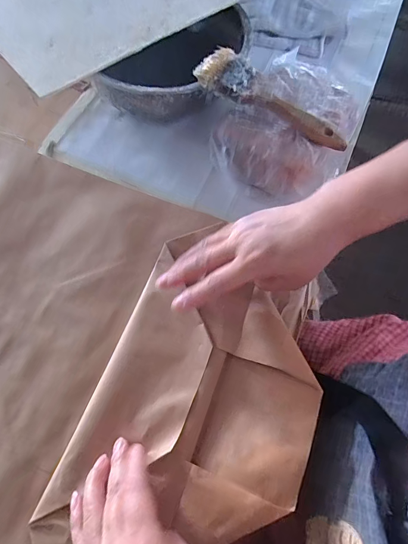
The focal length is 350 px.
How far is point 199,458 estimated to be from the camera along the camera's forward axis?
28.7cm

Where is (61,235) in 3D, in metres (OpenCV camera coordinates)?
(-0.150, -0.039, 0.367)

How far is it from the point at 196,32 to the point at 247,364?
426mm

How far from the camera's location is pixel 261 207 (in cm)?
41.4

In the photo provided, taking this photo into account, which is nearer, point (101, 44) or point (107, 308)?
point (107, 308)

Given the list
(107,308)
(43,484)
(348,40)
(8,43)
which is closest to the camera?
(43,484)

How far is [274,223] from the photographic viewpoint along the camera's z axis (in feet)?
0.990

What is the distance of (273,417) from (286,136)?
0.916 ft

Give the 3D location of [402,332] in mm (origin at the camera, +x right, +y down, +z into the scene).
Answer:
(222, 68, 412)

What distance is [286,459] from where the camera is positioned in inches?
11.15

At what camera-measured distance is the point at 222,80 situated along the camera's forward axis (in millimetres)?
367

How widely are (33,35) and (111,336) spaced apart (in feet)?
1.150

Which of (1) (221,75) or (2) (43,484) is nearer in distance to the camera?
(2) (43,484)

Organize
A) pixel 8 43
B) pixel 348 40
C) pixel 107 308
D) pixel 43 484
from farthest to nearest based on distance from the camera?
pixel 348 40 → pixel 8 43 → pixel 107 308 → pixel 43 484

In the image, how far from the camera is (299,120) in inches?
14.58

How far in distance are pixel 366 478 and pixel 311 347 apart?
0.190 meters

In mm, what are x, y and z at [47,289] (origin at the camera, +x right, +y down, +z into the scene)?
(-154, 17, 344)

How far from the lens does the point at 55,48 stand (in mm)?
381

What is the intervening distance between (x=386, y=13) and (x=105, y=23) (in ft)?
1.549

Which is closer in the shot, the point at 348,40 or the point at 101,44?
the point at 101,44

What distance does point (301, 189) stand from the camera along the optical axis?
387 millimetres

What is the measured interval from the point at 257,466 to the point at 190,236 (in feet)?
0.704

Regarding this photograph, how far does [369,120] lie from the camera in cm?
148.9
